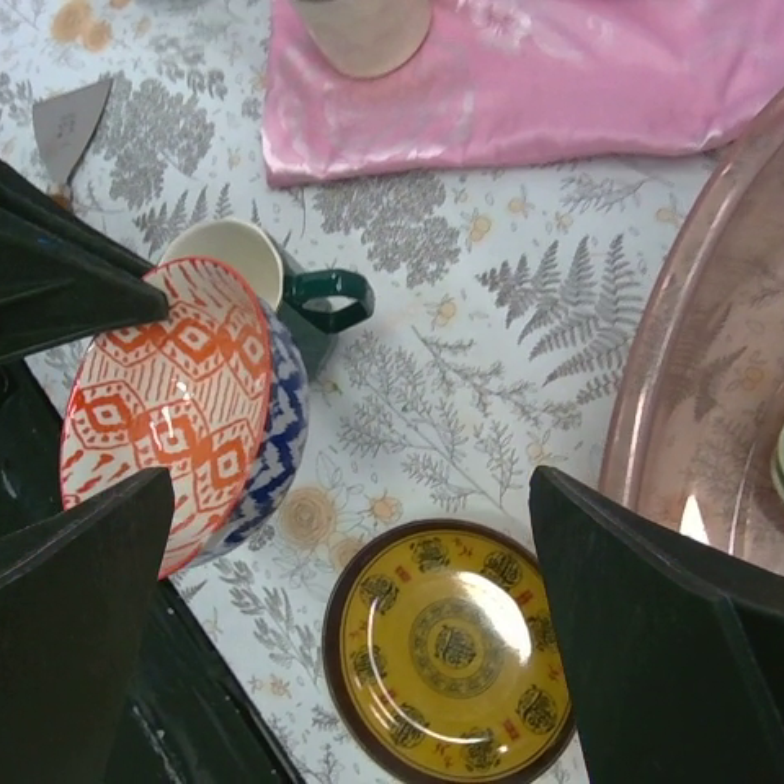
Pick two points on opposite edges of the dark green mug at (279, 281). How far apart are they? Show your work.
Actual span ~ 10.4 cm
Edge pixels: (203, 222), (342, 330)
Apparent span = sqrt((342 - 203)**2 + (330 - 222)**2) = 176 px
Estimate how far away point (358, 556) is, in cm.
38.3
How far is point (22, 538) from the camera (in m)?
0.098
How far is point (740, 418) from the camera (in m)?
0.347
